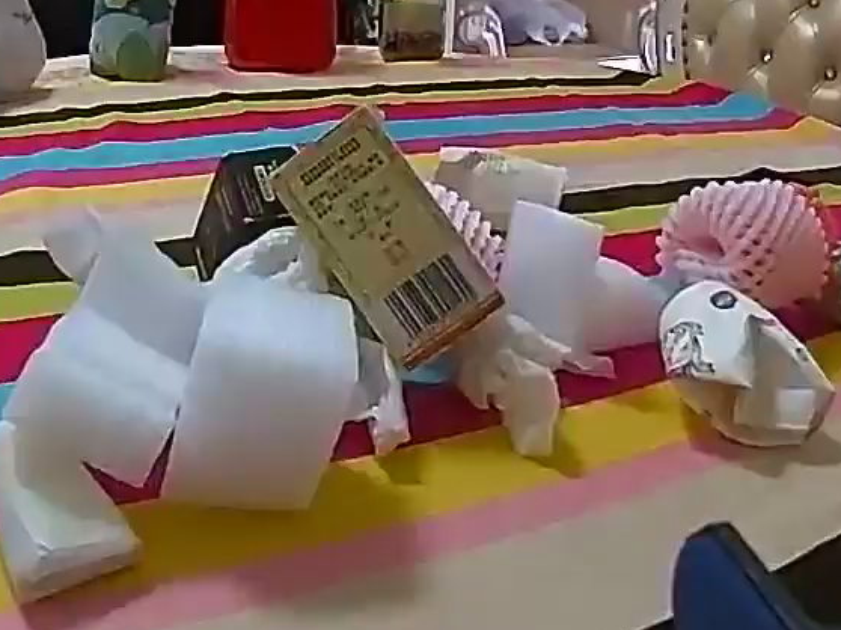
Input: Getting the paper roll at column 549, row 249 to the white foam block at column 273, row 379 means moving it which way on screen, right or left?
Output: left
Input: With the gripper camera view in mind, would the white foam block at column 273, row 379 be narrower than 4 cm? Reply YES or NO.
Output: NO
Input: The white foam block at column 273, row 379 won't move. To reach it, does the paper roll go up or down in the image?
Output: down
